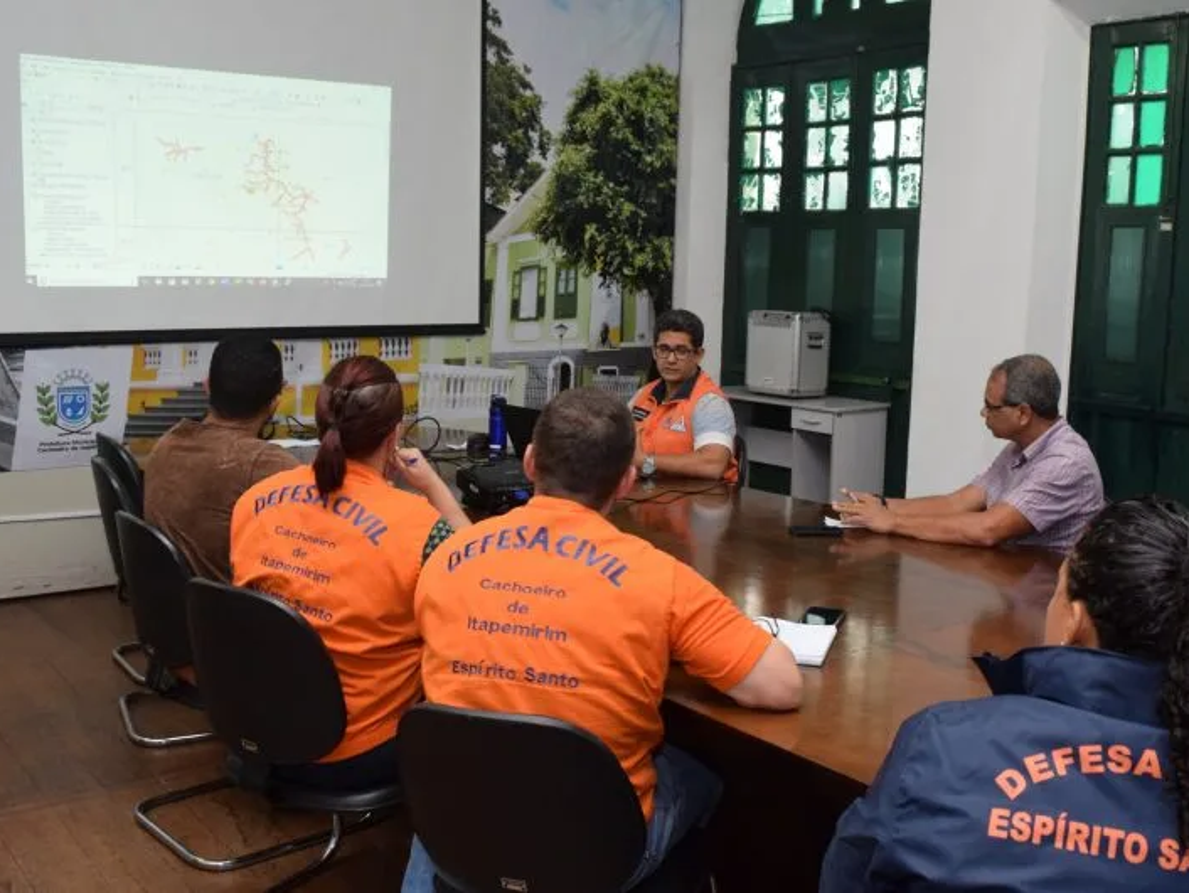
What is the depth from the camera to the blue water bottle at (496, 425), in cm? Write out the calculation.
Edges: (496, 395), (497, 457)
True size across the line of sight ≈ 22.5 cm
Size in the image = sqrt((497 - 496)^2 + (457 - 395)^2) = 62 px
Focal length ≈ 1260 px
Distance from the camera = focal length * true size / size in the image = 1260 * 22.5 / 62 = 457.3 cm
